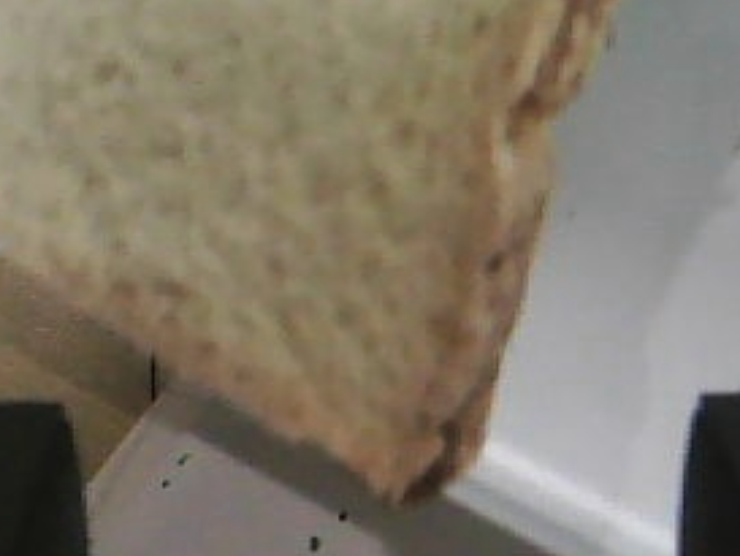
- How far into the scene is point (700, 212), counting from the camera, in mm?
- Approx. 162 mm.
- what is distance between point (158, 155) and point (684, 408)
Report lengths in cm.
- Approx. 7.3 cm.
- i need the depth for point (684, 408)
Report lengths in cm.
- Approx. 16.8 cm.
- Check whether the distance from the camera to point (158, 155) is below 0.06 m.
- Nope.
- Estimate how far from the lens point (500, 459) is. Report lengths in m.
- Approx. 0.181 m.
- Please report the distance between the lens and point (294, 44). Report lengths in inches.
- Approx. 5.2 in.
